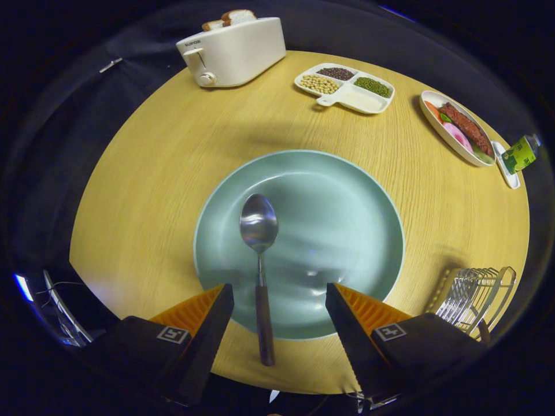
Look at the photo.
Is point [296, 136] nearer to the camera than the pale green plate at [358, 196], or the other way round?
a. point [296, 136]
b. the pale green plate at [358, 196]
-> b.
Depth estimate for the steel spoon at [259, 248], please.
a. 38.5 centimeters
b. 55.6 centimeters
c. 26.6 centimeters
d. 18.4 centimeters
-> d.
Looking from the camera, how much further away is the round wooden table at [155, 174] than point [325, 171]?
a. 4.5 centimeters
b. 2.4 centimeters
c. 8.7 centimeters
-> a.
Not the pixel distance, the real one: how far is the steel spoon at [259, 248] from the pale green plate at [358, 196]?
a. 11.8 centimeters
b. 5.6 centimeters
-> a.
